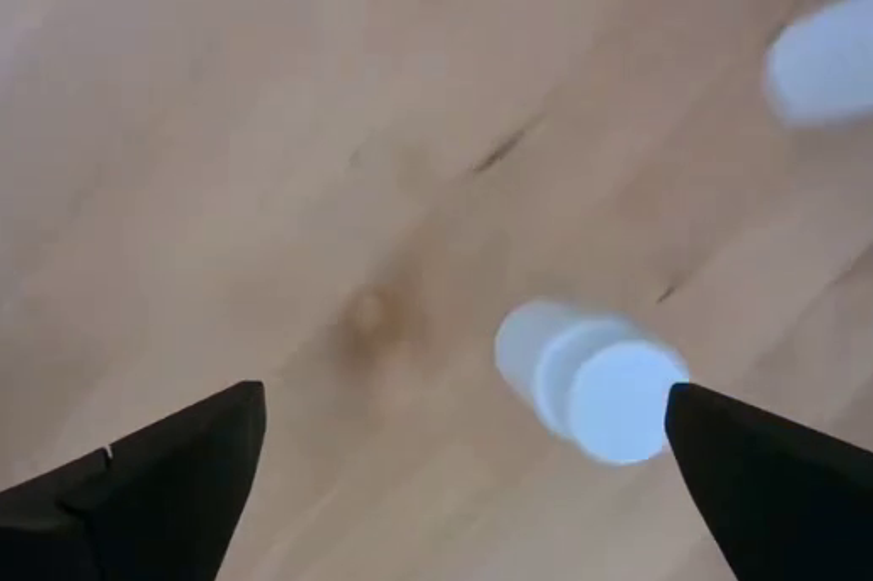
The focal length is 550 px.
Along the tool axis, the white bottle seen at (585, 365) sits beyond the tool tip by 4.3 cm.
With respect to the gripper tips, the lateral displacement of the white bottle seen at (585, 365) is 4.3 cm right.
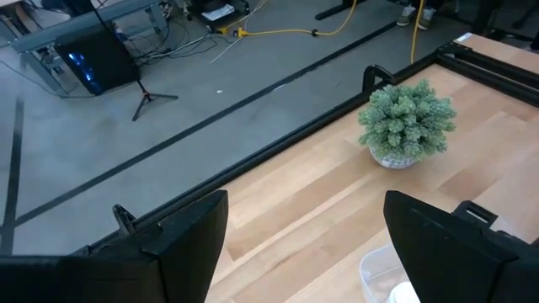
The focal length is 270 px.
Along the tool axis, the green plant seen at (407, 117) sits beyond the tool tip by 31.5 cm.
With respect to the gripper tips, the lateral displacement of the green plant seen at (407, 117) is 19.6 cm right.
